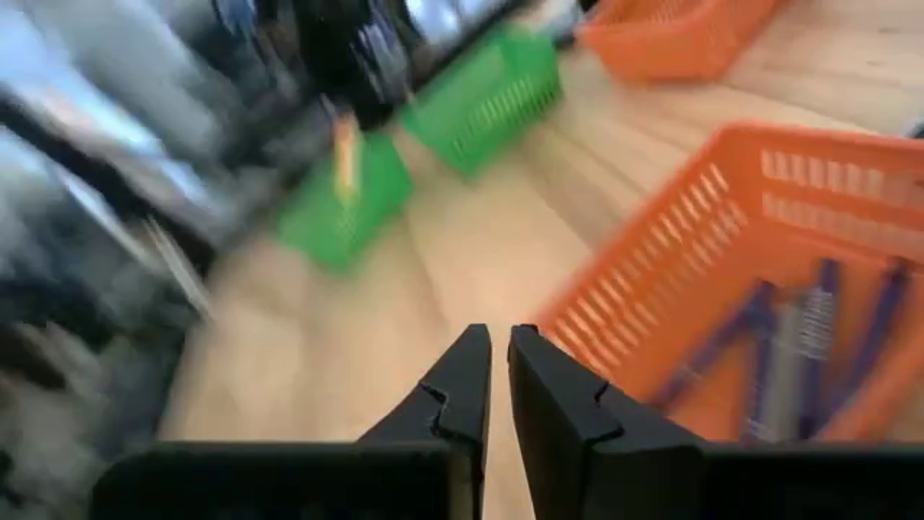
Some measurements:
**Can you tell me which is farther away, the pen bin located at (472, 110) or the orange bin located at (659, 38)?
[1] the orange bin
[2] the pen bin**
2

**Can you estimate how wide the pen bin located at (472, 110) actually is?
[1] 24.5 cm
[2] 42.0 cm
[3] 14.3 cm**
3

